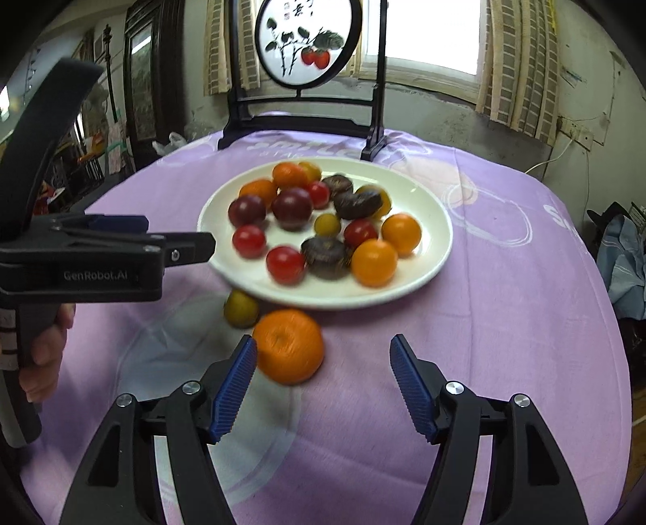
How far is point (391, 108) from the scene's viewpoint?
0.869 metres

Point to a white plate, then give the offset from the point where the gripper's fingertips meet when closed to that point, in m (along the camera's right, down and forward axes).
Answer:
(428, 210), offset (0.118, -0.110, 0.131)

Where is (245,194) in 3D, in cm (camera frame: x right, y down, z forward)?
(-7.9, -8.1, 23.2)

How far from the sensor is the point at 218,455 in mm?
114

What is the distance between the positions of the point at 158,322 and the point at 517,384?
0.304 meters

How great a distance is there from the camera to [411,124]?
886 mm

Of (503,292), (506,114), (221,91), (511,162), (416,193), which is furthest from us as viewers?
(221,91)

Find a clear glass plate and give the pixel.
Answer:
(170, 364)

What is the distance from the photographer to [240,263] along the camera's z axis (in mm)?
213

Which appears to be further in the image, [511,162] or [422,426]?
[511,162]

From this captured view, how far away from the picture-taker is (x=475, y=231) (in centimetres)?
26.5

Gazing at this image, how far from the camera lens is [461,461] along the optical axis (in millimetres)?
43

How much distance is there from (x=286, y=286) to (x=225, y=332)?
6.1 cm

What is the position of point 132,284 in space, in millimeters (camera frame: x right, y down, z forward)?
(-74, 4, 75)

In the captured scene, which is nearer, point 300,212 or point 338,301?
point 338,301

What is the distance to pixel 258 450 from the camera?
0.120 meters

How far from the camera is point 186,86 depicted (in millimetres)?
1074

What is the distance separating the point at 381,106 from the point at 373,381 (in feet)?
1.501

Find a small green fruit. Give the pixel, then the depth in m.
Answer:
[241,309], 0.170 m

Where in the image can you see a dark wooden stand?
[303,105]

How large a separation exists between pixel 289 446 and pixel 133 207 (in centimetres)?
41.1
